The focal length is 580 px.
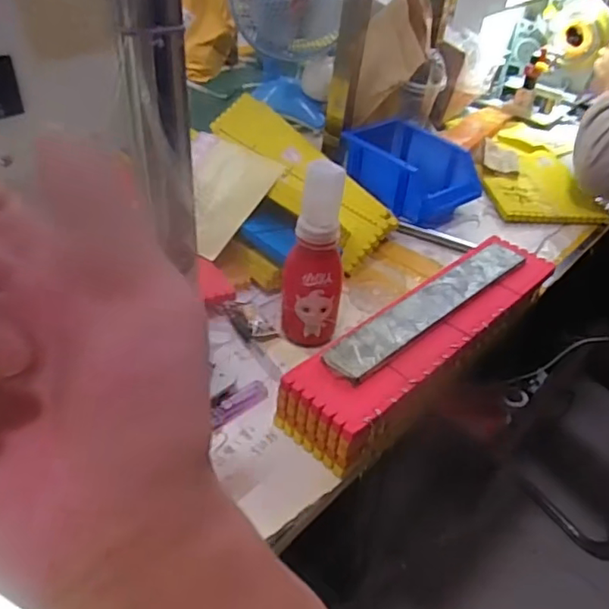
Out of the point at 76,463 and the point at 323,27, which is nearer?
the point at 76,463

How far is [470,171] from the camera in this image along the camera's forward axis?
839 mm

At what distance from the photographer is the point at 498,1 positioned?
42.79 inches

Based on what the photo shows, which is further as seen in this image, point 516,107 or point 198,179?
point 516,107

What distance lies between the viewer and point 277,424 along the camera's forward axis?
0.50 meters

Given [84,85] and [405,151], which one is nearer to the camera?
[84,85]

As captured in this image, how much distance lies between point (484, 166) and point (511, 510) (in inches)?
30.50

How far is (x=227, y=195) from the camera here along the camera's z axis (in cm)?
70.7

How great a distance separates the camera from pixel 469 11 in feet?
3.65

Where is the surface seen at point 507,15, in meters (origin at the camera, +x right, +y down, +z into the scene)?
(0.441, -0.627, 1.253)

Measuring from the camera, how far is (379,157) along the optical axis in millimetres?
833

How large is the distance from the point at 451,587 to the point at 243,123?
1033mm

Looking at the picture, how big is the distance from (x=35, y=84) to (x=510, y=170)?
729 mm

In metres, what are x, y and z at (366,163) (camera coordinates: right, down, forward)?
(0.091, -0.206, 0.844)

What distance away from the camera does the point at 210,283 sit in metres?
0.60

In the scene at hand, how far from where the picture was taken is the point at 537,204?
855 mm

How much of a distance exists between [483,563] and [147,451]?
1278mm

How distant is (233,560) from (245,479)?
284 millimetres

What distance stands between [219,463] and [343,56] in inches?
23.46

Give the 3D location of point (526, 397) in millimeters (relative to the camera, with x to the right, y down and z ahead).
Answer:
(335, 140, 870)

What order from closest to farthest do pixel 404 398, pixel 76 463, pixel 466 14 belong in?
pixel 76 463 < pixel 404 398 < pixel 466 14

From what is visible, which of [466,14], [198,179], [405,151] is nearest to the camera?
[198,179]

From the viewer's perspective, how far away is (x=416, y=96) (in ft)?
3.18
